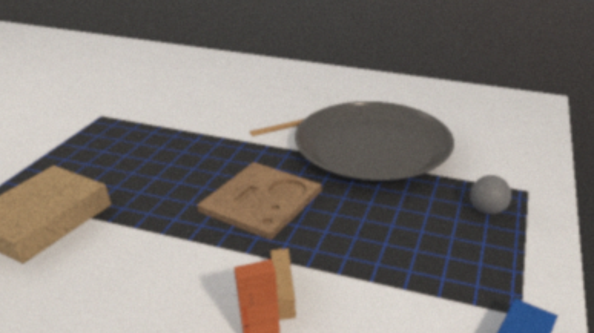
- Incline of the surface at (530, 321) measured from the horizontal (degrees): 0
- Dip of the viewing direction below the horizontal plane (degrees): 32
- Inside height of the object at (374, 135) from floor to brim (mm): 16
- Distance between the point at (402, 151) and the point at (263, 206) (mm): 208
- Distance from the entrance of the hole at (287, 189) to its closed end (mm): 6
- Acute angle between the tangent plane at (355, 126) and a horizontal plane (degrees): 2
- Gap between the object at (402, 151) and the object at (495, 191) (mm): 54
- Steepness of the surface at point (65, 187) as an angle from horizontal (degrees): 0
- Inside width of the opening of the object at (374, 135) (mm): 192
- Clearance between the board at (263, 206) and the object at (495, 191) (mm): 166
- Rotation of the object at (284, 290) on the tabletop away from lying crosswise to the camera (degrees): 84
